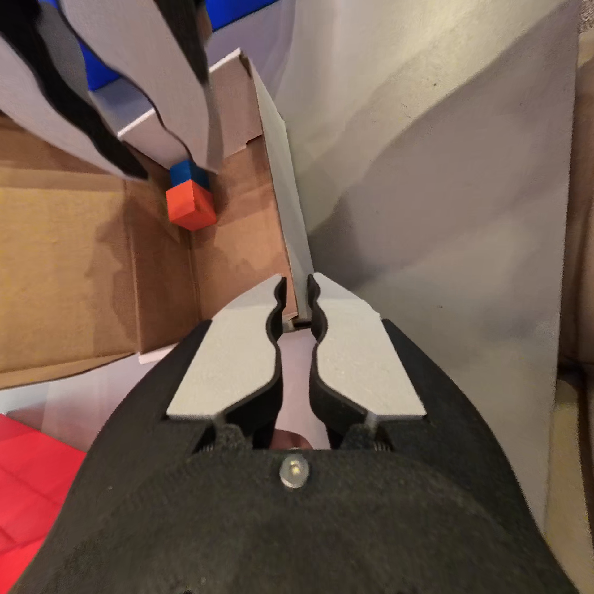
Where along the depth axis is the spot at pixel (571, 385), counting from the camera (inches)? Number only.
Answer:
6.3
Of the two, the spot at pixel (294, 85) and the spot at pixel (355, 300), which is closest to the camera?
Answer:
spot at pixel (355, 300)
how far the spot at pixel (571, 385) from the spot at pixel (536, 108)
I need it in inches. Number only.
Answer:
6.5
I need the depth offset of the spot at pixel (214, 214) relative to the spot at pixel (450, 75), please. I need it in inches. Number only.
Answer:
2.0
is the spot at pixel (536, 108) closer than 8 inches to the camera
Answer:
yes
camera to the spot at pixel (535, 110) distance pls
I need it in inches. Number only.
Answer:
5.0
Any idea how far the spot at pixel (214, 214) is from the spot at pixel (294, 85) (inches)? Number only.
Answer:
4.5
